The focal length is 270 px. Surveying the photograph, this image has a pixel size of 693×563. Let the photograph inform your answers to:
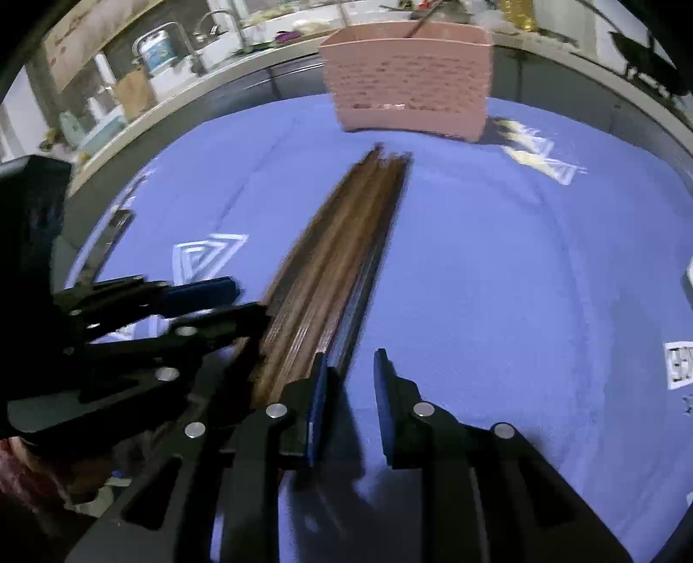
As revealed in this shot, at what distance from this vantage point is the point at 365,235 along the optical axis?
0.549ft

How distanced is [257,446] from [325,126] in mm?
320

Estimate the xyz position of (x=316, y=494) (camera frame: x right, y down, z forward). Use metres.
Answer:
(-0.016, 0.095, 0.102)

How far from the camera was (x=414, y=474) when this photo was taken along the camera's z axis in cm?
9.9

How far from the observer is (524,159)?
18.7cm

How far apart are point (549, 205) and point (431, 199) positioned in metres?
0.098

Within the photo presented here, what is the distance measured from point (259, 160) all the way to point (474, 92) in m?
0.231

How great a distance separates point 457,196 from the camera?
17.5 cm

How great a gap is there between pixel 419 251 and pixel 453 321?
0.049m

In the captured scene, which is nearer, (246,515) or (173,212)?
(246,515)

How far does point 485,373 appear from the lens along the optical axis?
11.5 centimetres

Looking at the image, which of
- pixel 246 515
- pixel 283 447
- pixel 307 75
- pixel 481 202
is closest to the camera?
pixel 246 515

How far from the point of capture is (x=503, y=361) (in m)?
0.115

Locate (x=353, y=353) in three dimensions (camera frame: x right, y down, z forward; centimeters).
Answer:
(0.2, 2.9, 13.4)

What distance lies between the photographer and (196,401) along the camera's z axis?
13.7 cm

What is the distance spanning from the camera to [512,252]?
143mm

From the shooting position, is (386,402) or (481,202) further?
(481,202)

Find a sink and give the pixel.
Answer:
[208, 39]
